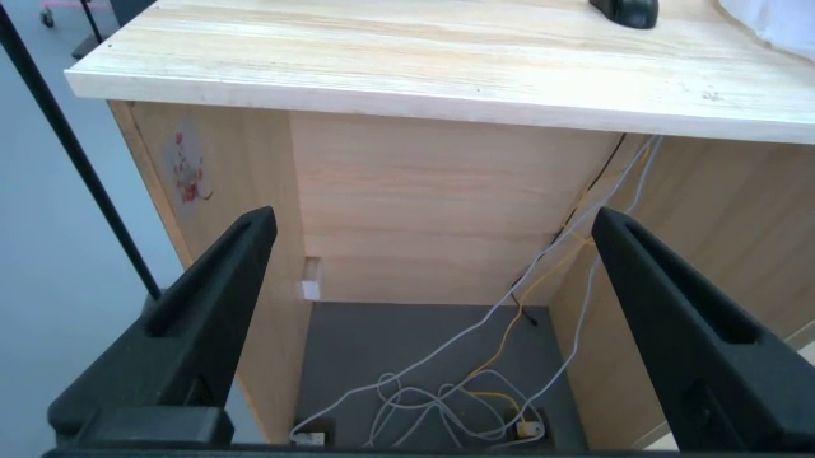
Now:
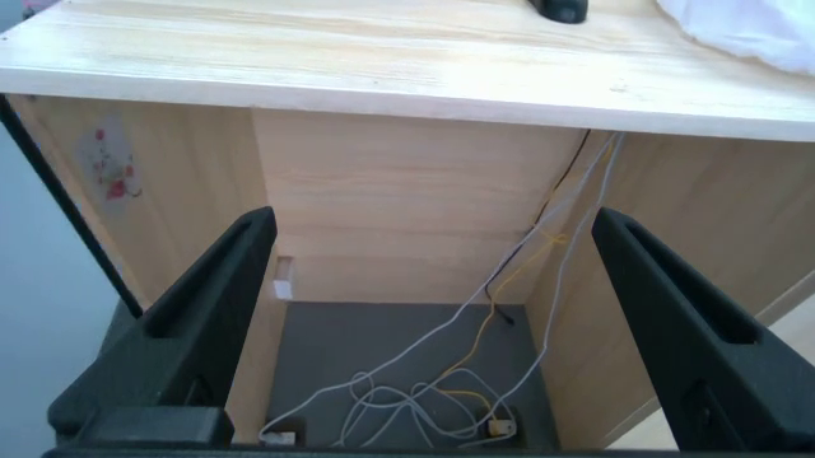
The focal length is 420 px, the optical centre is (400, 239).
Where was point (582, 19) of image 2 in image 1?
[653, 25]
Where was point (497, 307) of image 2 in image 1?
[523, 308]
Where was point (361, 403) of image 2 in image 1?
[388, 404]
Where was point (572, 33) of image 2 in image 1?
[644, 39]
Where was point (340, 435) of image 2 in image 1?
[369, 436]
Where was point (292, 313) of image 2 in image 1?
[318, 314]
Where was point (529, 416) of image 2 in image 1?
[556, 418]
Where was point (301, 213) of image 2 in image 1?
[332, 214]
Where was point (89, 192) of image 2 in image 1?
[168, 196]
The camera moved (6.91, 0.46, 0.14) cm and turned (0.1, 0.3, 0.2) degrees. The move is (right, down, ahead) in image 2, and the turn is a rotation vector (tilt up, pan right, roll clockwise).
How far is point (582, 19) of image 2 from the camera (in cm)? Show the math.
Match in image 1: (653, 25)
Lens distortion: small
With the camera's turn undone = (653, 25) rotated by (-0.1, -0.3, -0.2) degrees = (649, 26)
Parallax in x = 649 - 582 = 67 px
Pixels from centre = 649 - 400 = 249 px
Depth = (focal length × move right - pixels from centre × move ahead) / parallax = (420 × 6.91 - 249 × 0.14) / 67 = (2902.2 - 34.86) / 67 = 2867.34 / 67 = 42.8 cm
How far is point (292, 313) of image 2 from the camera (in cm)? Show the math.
Match in image 1: (318, 314)
Lens distortion: small
With the camera's turn undone = (318, 314) rotated by (-0.1, -0.3, -0.2) degrees = (316, 315)
Parallax in x = 316 - 292 = 24 px
Pixels from centre = 316 - 400 = -84 px
Depth = (focal length × move right - pixels from centre × move ahead) / parallax = (420 × 6.91 - (-84) × 0.14) / 24 = (2902.2 - (-11.76)) / 24 = 2913.96 / 24 = 121.4 cm
